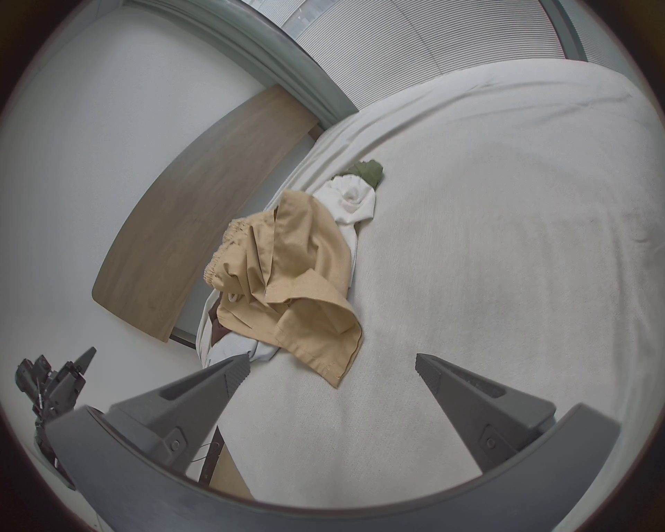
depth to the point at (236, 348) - 10.7 in
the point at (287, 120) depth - 34.2 in
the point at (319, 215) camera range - 10.1 in
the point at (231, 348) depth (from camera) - 10.8 in
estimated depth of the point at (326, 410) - 6.4 in
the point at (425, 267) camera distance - 7.1 in
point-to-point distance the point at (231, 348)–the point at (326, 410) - 8.1 in
